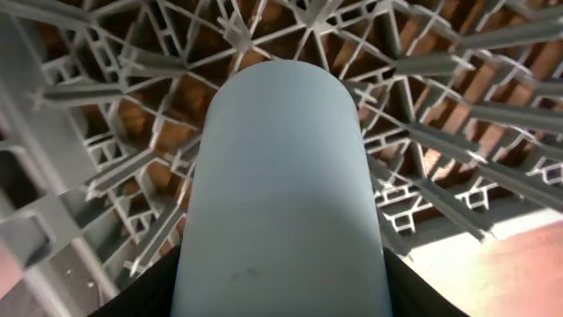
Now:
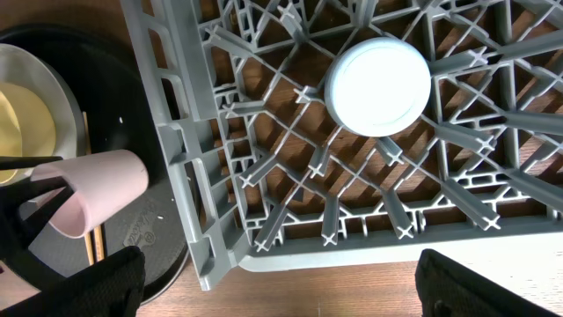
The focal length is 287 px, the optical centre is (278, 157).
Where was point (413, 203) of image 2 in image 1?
hidden
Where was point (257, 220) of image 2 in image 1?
hidden
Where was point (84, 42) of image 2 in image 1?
out of view
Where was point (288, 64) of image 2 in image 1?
[170, 103]
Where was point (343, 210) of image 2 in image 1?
hidden
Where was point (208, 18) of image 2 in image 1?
[57, 54]
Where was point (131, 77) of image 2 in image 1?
out of view
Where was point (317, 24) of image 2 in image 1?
[196, 49]
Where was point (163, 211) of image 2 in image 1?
hidden
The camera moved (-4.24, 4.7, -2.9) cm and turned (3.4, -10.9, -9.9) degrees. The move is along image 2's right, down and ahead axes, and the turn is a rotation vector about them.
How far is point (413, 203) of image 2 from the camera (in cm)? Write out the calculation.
Same point in image 1: hidden, so can't triangulate
Estimated depth ≈ 27.5 cm
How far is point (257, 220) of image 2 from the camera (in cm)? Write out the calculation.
Same point in image 1: hidden, so can't triangulate
Estimated depth ≈ 30.7 cm
